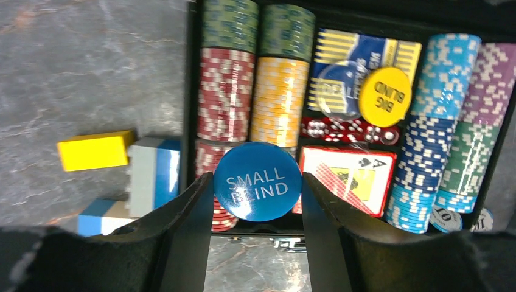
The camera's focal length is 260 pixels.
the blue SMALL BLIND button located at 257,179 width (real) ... 4 centimetres
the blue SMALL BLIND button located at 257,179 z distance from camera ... 13 centimetres
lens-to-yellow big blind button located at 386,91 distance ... 22 centimetres
